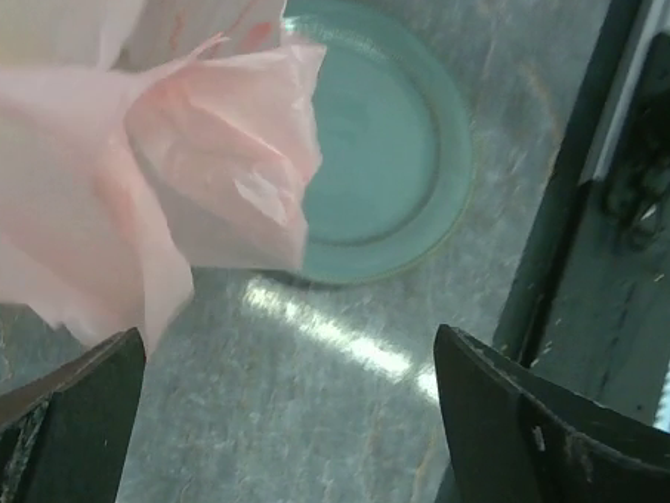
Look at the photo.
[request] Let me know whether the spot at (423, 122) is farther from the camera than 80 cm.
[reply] no
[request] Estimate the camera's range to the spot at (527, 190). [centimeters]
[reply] 48.0 cm
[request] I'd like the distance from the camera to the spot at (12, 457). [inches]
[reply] 3.0 in
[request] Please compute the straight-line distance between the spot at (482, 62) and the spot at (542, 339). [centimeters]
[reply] 23.1 cm
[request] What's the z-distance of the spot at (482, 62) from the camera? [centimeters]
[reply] 49.5 cm
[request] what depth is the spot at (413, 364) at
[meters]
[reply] 0.417 m
